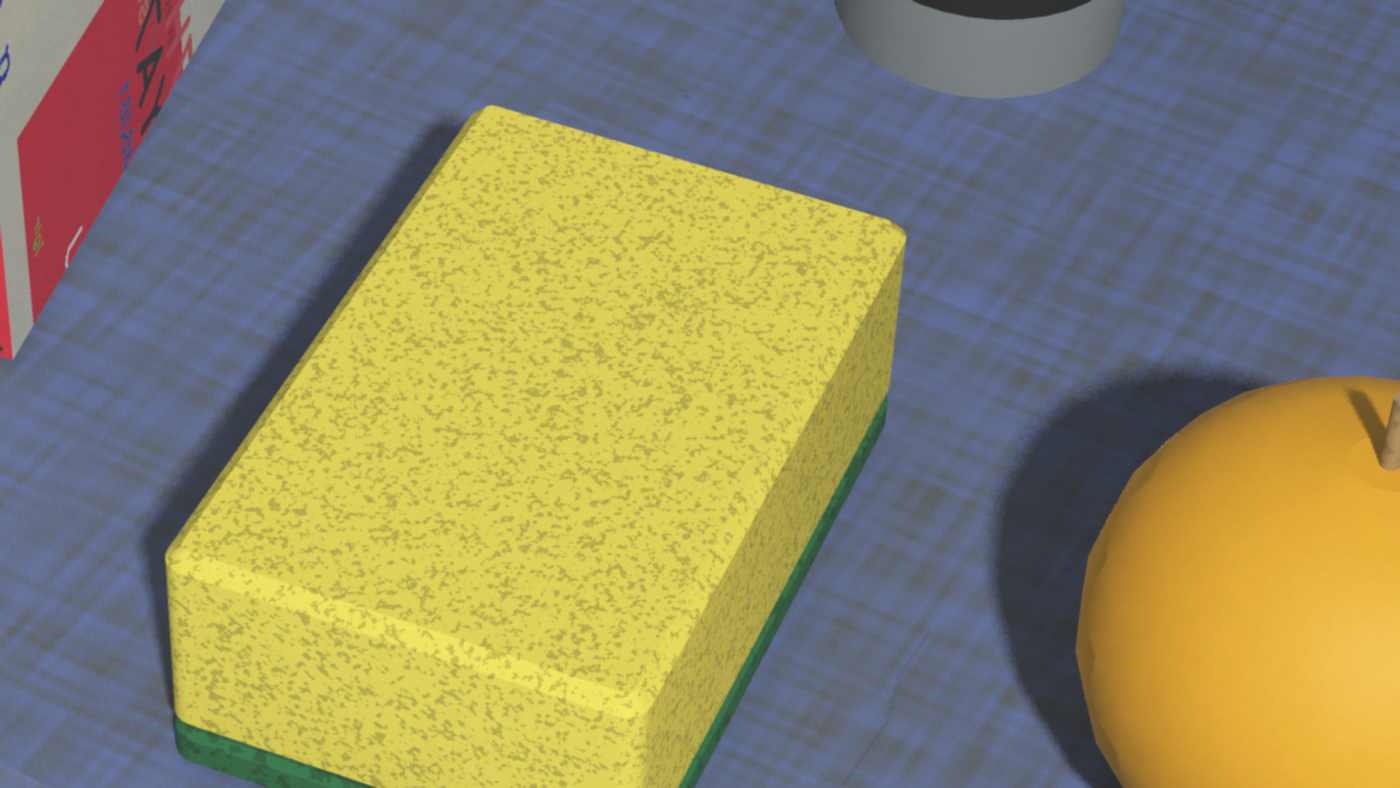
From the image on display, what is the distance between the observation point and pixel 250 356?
54.5 centimetres

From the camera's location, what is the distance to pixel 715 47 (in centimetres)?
60.0

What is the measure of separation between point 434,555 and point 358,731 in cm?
2.4

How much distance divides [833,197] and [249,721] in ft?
0.457

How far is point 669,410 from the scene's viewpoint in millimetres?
488

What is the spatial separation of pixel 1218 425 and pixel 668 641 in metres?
0.070

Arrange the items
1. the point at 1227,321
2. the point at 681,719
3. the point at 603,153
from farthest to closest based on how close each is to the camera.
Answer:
the point at 1227,321
the point at 603,153
the point at 681,719

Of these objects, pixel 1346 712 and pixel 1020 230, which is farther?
pixel 1020 230

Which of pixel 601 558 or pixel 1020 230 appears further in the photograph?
pixel 1020 230

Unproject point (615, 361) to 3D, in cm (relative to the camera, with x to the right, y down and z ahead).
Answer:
(-1.1, -0.4, 49.4)

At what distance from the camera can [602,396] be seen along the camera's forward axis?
490 mm

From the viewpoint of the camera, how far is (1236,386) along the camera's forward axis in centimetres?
55.1

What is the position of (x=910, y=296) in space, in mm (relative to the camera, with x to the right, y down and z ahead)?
(30, -14, 561)

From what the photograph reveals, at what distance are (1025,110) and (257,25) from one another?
4.60 inches

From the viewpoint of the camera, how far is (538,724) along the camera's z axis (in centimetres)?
46.0

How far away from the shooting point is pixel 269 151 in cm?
57.7

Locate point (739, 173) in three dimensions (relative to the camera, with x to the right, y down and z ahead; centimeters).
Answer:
(0.6, -3.2, 57.9)

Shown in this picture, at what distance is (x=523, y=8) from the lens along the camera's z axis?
0.605 m

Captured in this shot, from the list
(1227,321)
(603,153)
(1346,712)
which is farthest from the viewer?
(1227,321)

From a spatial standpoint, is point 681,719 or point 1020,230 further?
point 1020,230

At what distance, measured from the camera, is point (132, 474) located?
0.527 meters

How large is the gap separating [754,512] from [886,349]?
0.054 meters

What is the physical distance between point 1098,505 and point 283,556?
0.400 ft
